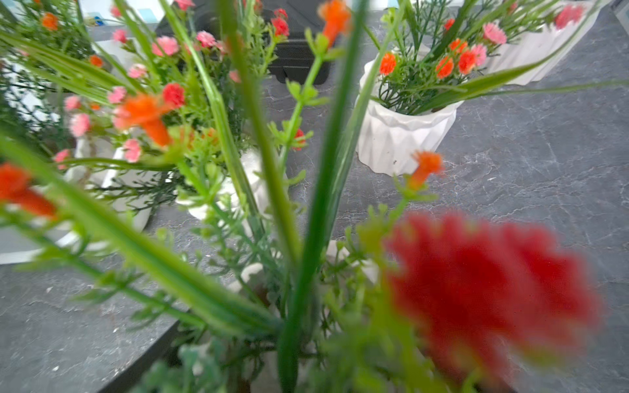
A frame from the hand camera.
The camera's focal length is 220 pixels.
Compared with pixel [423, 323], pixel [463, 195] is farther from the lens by 14.6cm.
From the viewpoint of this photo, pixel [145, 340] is 20.5cm away.
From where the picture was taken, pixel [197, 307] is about 6.1cm away.
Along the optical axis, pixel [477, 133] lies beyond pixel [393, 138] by 5.9cm.
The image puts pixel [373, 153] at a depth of 21.7cm.
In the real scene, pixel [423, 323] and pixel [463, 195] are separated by 19.1cm, point to point.
